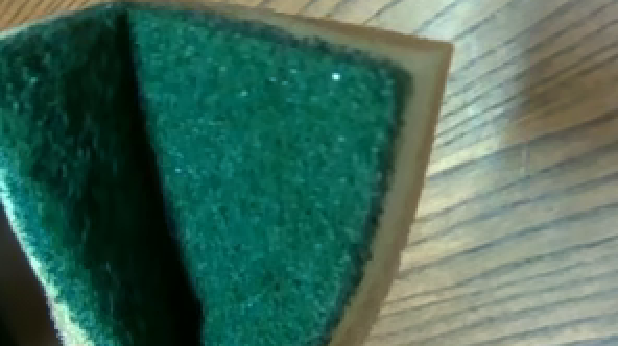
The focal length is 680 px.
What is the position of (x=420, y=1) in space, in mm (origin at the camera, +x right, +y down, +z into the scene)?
(34, -54, 222)

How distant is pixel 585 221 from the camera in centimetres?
21.8

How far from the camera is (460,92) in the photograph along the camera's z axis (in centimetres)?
22.4

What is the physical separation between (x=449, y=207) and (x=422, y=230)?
13mm

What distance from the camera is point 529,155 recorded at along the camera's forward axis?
8.67 inches

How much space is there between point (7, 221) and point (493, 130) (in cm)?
24.8

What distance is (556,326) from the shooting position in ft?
0.756

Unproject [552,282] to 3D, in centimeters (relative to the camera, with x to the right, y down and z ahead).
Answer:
(7.4, 3.4, 22.7)

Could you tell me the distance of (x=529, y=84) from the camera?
8.46 inches

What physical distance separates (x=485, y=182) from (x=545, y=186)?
0.017 m

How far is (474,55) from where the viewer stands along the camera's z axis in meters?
0.219

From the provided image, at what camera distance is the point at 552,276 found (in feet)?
0.743

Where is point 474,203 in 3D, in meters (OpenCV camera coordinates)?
(0.052, 0.010, 0.232)

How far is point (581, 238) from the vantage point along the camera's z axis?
22.0 cm

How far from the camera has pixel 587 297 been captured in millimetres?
223
